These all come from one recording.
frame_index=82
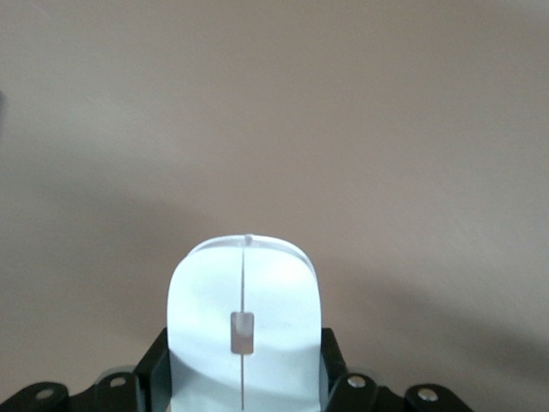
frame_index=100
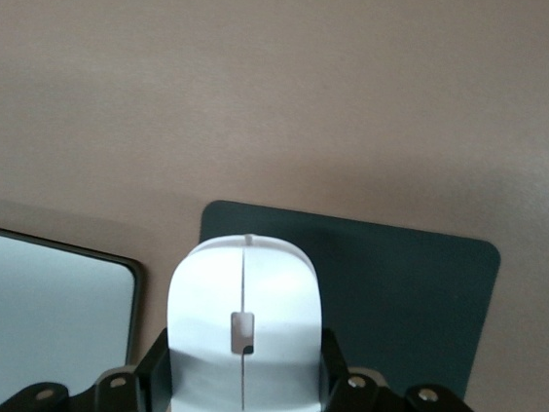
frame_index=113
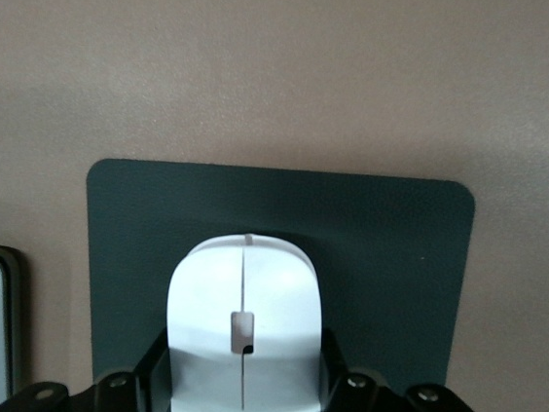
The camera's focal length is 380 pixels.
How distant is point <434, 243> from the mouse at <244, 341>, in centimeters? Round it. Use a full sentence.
The real-world distance between the mouse at <244, 341> and point <434, 243> is approximately 9 cm.
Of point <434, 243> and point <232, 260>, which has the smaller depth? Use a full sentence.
Of the two, point <434, 243> and point <232, 260>, the one nearest the camera is point <232, 260>.
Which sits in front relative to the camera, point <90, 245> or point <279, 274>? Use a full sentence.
Between point <90, 245> and point <279, 274>, the one that comes first in depth is point <279, 274>.
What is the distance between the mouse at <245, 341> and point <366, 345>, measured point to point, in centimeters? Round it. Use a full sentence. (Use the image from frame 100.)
The actual distance between the mouse at <245, 341> and point <366, 345> is close to 11 cm.
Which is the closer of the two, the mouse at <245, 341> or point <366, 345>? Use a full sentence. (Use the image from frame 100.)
Comparing the mouse at <245, 341> and point <366, 345>, the smaller distance from the camera belongs to the mouse at <245, 341>.
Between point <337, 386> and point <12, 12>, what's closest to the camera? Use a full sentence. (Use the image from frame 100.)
Comparing point <337, 386> with point <12, 12>, the nearer to the camera is point <337, 386>.
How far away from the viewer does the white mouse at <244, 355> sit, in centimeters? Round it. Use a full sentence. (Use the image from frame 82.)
The camera is separated from the white mouse at <244, 355> by 13 cm.
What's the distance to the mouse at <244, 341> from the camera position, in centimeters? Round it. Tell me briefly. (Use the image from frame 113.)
The mouse at <244, 341> is at a depth of 13 cm.
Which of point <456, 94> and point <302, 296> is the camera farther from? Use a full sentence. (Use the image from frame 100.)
Ranking point <456, 94> and point <302, 296> by depth, the farther comes out as point <456, 94>.
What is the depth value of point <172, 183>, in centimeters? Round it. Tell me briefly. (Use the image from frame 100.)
In camera coordinates, point <172, 183> has a depth of 21 cm.
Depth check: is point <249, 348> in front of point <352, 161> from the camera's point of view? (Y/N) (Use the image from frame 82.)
Y.
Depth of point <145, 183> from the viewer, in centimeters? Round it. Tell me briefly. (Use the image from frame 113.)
Looking through the camera, point <145, 183> is about 16 cm away.
